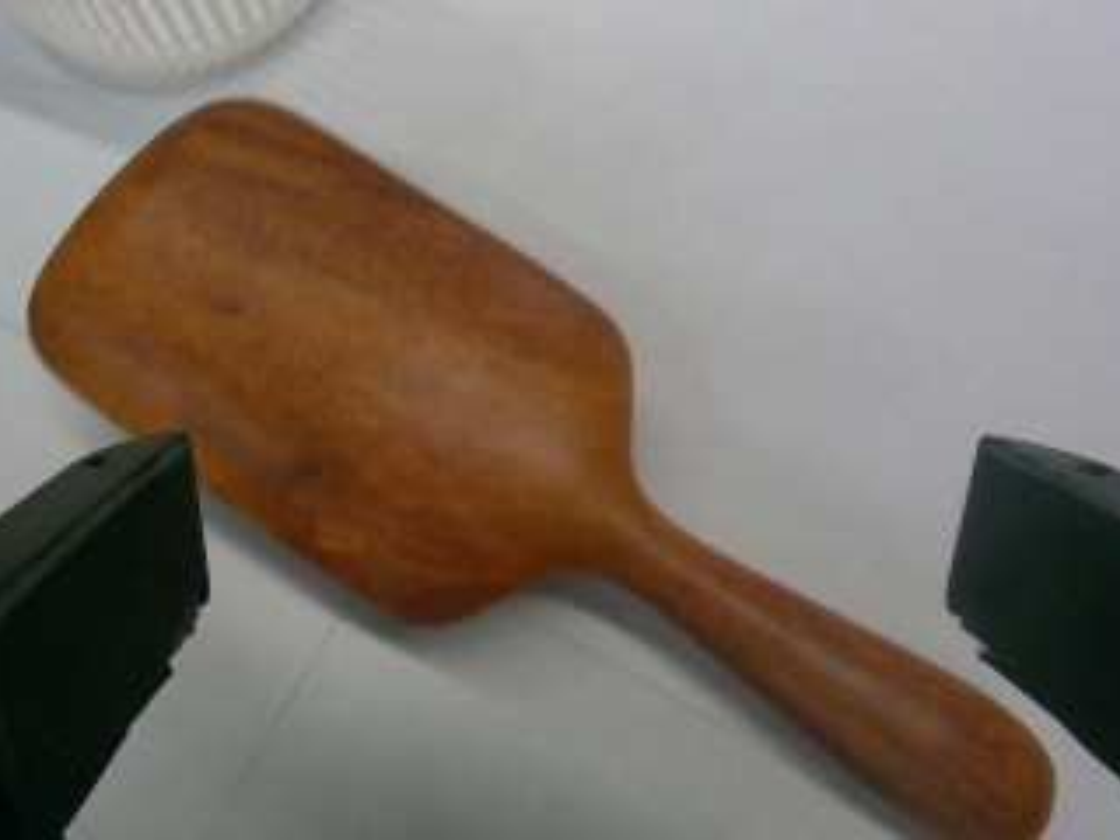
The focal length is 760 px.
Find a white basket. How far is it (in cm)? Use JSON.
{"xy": [145, 43], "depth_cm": 23.7}
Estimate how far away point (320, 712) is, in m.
0.179
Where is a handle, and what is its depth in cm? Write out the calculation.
Position in the image: (918, 733)
Edge pixels: (802, 722), (863, 632)
Apparent size = sqrt((863 - 802)**2 + (722 - 632)**2) = 109 px
Actual size ~ 2.2 cm
Depth = focal length * actual size / apparent size = 760 * 2.2 / 109 = 15.3 cm
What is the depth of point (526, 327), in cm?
16.3
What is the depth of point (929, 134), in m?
0.212
